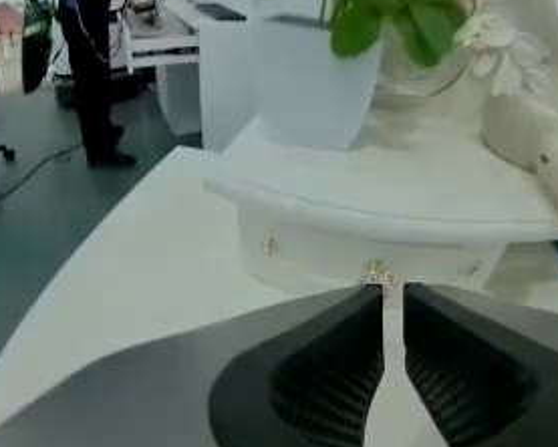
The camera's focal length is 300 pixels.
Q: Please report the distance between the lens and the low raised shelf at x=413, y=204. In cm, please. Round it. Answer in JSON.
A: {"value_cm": 14}
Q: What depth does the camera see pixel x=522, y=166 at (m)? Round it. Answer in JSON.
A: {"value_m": 0.16}
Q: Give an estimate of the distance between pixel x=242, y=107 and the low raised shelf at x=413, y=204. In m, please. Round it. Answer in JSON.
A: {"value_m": 1.32}
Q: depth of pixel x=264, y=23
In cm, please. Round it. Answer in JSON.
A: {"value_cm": 13}
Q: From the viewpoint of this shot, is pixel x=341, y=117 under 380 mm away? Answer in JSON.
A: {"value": true}
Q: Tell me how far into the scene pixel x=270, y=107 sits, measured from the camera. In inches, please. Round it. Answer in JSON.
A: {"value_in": 6}
